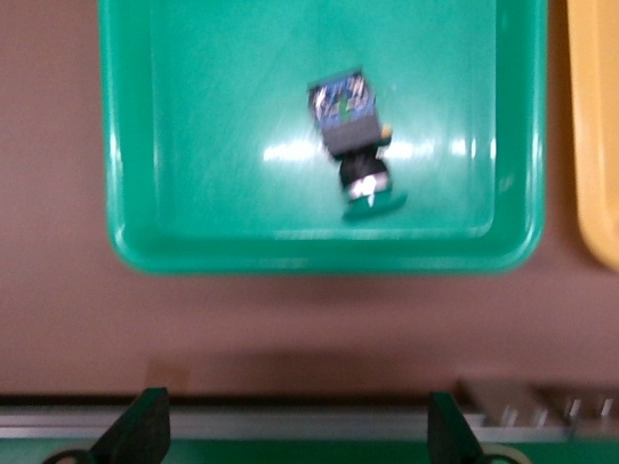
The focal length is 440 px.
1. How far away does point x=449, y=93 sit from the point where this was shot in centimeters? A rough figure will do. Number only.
26
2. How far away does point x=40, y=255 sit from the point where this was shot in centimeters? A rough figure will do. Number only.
30
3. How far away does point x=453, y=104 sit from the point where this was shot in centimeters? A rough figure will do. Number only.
26
